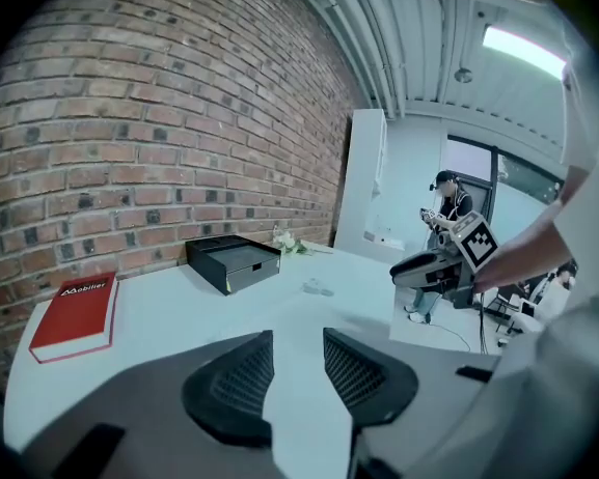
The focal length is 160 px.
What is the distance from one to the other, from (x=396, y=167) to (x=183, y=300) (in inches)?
107.29

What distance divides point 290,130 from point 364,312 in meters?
0.857

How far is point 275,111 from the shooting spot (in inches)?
24.00

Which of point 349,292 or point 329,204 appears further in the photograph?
point 329,204

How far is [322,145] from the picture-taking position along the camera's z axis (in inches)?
39.50

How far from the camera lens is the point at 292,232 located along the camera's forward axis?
953 mm

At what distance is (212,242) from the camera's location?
19.05 inches

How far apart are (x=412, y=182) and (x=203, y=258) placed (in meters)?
2.617

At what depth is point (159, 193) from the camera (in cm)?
34.8

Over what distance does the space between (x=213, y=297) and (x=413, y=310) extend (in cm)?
194.4

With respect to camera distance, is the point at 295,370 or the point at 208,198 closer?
the point at 295,370

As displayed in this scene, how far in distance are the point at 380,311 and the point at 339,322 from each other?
5.35 inches

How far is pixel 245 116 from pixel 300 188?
1.622ft

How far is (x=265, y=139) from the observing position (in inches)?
24.22

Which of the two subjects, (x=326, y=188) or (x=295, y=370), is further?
(x=326, y=188)

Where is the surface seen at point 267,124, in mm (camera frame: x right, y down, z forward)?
(-137, -506, 600)

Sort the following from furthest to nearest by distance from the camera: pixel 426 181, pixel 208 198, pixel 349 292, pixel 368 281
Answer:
1. pixel 426 181
2. pixel 368 281
3. pixel 208 198
4. pixel 349 292

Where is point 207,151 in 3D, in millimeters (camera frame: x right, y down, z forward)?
(-299, -294, 435)

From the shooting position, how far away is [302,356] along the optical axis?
219 mm

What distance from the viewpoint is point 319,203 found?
115.8 centimetres

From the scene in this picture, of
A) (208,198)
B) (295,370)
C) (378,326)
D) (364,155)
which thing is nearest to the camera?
(295,370)

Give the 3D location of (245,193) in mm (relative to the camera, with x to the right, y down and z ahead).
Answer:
(-219, -191, 610)

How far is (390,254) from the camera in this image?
1.188m
